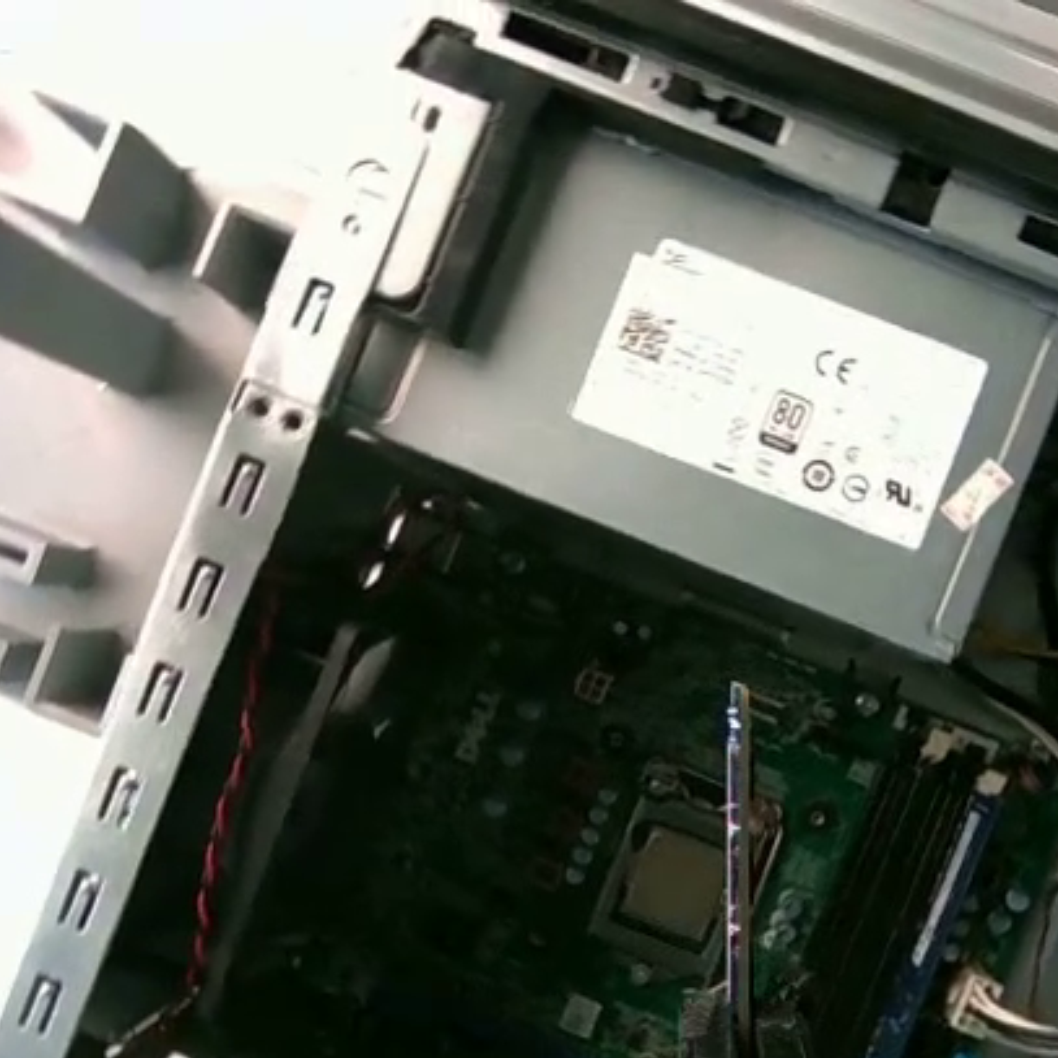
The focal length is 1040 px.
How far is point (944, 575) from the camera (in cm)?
21.5
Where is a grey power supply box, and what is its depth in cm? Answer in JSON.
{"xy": [747, 378], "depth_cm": 21.6}
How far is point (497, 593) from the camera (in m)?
0.357
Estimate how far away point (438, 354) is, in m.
0.215
